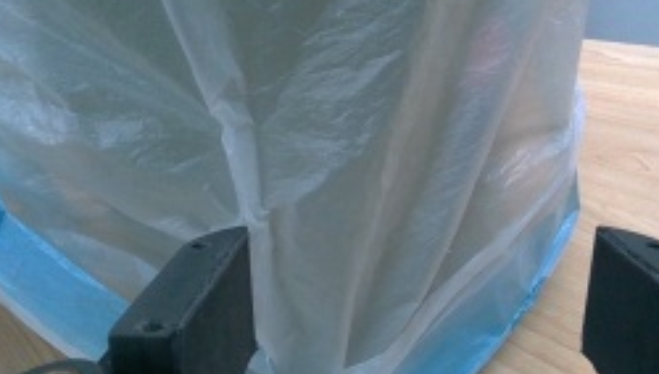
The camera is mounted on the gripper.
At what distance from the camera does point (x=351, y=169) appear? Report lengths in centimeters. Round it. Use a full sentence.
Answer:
The camera sees point (x=351, y=169) at a depth of 15 cm.
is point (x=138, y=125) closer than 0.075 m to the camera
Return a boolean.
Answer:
False
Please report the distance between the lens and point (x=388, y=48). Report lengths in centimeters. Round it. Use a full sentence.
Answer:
The camera is separated from point (x=388, y=48) by 14 cm.
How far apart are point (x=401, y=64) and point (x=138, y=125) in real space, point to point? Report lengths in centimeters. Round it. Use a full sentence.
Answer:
A straight line from point (x=401, y=64) to point (x=138, y=125) would be 7 cm long.
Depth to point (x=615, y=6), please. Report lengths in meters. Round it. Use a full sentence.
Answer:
Looking through the camera, point (x=615, y=6) is about 1.71 m away.
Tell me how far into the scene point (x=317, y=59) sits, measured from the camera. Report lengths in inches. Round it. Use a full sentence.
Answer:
In camera coordinates, point (x=317, y=59) has a depth of 5 in.
